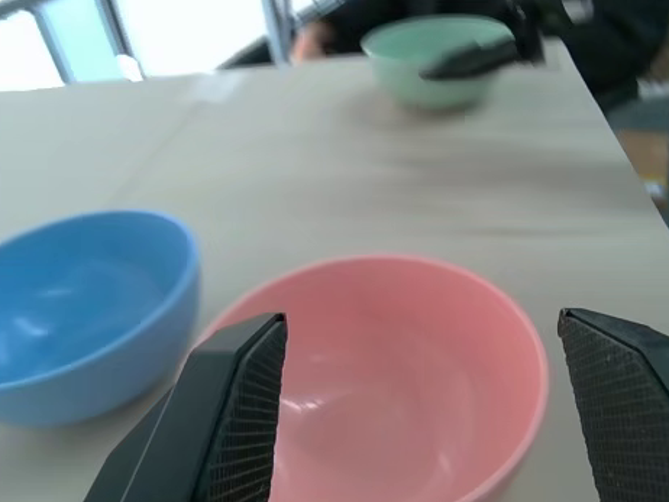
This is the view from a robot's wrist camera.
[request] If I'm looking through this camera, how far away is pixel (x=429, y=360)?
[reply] Approximately 25.9 cm
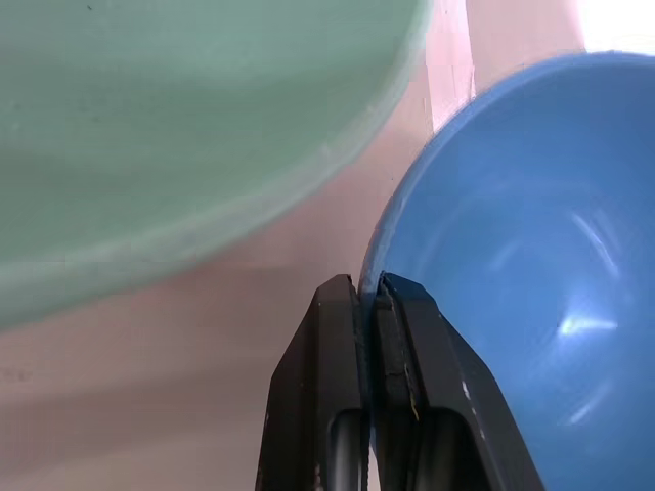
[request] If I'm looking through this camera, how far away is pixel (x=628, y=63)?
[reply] Approximately 9.0 cm
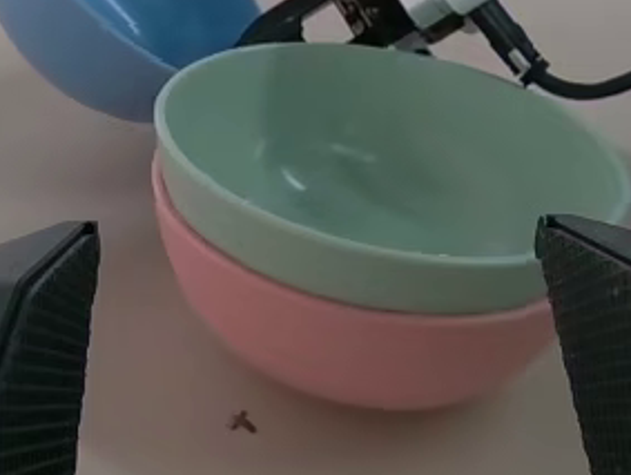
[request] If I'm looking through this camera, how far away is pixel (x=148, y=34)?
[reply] Approximately 38.9 cm
